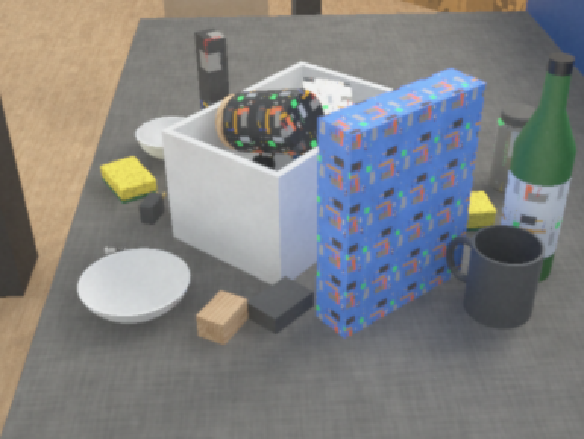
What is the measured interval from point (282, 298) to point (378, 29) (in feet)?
3.43

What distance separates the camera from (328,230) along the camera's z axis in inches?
35.78

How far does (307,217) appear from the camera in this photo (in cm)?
103.9

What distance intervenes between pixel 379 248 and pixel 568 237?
1.192 feet

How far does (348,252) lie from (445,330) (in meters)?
0.18

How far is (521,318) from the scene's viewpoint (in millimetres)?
972

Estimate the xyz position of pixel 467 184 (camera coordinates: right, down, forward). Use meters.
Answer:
(0.220, -0.044, 0.989)

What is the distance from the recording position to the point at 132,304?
3.344ft

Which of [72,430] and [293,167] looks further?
[293,167]

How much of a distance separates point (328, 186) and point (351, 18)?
44.86 inches

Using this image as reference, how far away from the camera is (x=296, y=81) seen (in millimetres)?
1247

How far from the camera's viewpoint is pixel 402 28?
186.8cm

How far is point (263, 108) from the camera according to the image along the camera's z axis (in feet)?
3.41

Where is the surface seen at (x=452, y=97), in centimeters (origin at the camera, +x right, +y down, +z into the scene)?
(18.1, -13.6, 89.3)

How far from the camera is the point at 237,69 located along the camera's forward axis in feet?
5.48

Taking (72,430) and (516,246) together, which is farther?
(516,246)
